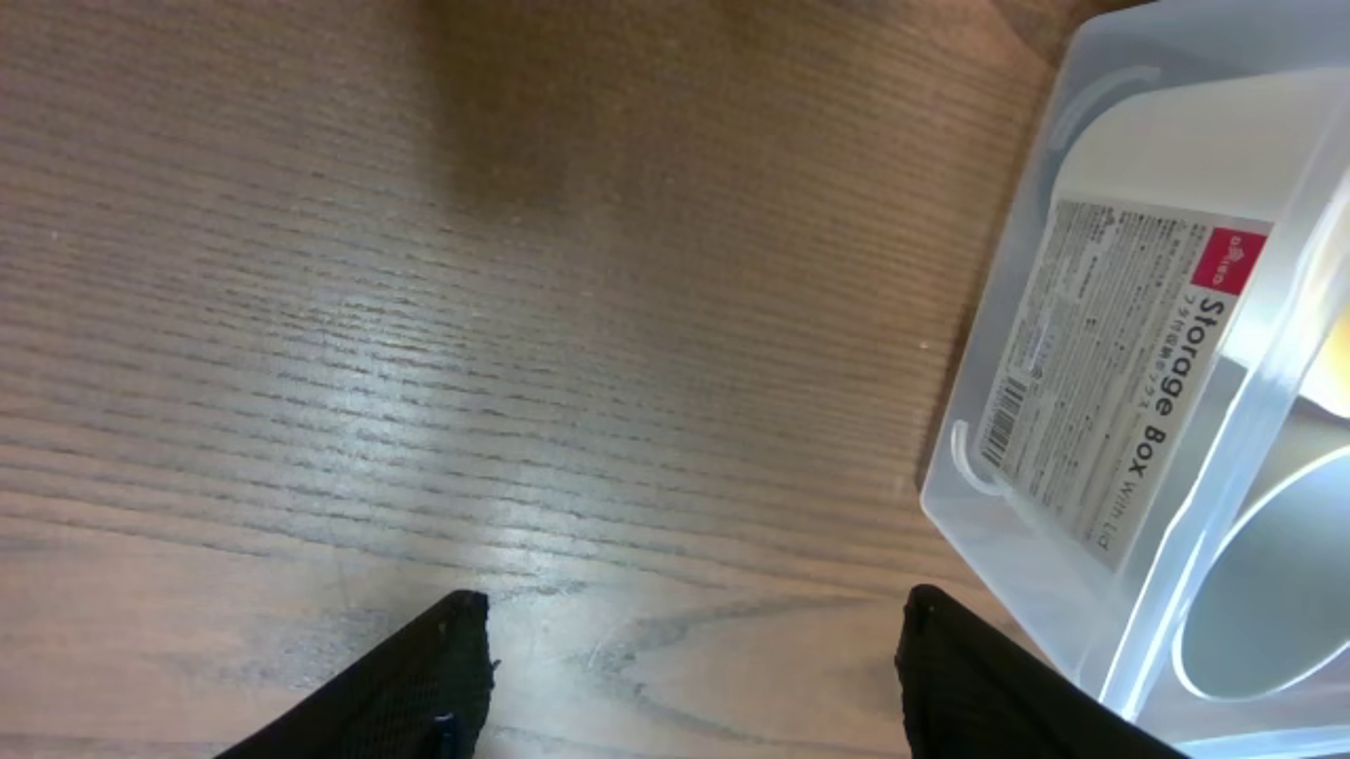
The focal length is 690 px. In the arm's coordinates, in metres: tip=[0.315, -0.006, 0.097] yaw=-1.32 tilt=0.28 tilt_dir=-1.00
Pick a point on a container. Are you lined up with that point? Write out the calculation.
Container: pixel (1140, 401)
Going straight down, the gripper lands at: (581, 367)
Offset right in the image ≈ 0.112 m
Offset up in the image ≈ 0.011 m (measured parallel to the ground, though from here the point appears below the landing spot)
Image right, in the arm's axes = (cos(yaw), sin(yaw)) = (cos(-1.32), sin(-1.32)) = (0.248, -0.969)
Image up, in the arm's axes = (-sin(yaw), cos(yaw)) = (0.969, 0.248)
Move = offset right * image right + offset up * image up = 0.112 * (0.248, -0.969) + 0.011 * (0.969, 0.248) = (0.038, -0.106) m
Goal = tip + move = (0.315, -0.006) + (0.038, -0.106) = (0.353, -0.112) m
Length of the move = sqrt(0.038^2 + (-0.106)^2) = 0.113 m
Lined up (within 0.02 m)? 0.113 >= 0.02, so no
